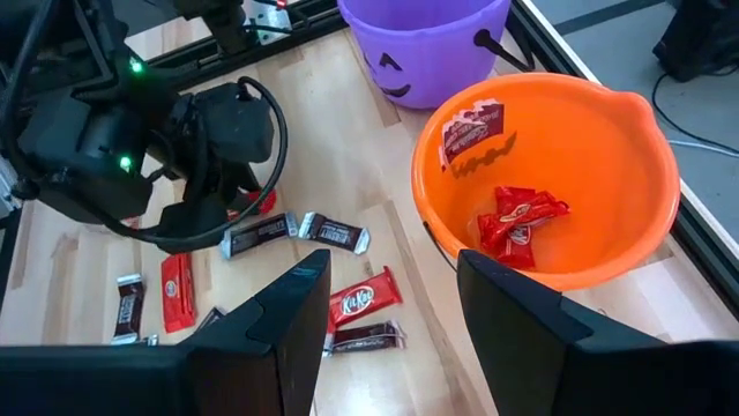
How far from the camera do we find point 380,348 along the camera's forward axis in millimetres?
337

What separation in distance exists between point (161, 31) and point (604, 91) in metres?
0.696

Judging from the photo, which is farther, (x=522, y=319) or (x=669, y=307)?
(x=669, y=307)

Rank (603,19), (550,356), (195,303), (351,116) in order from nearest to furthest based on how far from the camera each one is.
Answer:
(550,356)
(195,303)
(351,116)
(603,19)

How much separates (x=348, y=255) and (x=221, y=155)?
160 millimetres

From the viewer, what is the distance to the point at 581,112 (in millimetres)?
287

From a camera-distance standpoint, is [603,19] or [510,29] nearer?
[510,29]

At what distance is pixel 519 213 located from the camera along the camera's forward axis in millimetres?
348

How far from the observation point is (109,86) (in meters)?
0.245

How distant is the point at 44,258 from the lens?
1.569ft

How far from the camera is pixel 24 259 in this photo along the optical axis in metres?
0.484

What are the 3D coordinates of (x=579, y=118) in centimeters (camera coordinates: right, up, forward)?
(16.4, 6.8, 29.1)

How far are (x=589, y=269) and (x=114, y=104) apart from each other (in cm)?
32.1

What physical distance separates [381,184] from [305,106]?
6.52 inches

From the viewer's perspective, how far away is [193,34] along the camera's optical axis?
630mm

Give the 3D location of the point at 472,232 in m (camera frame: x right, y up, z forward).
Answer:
(0.102, -0.026, 0.368)

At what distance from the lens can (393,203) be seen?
0.414 meters

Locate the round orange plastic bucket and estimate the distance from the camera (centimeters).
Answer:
(629, 151), 26.4 centimeters
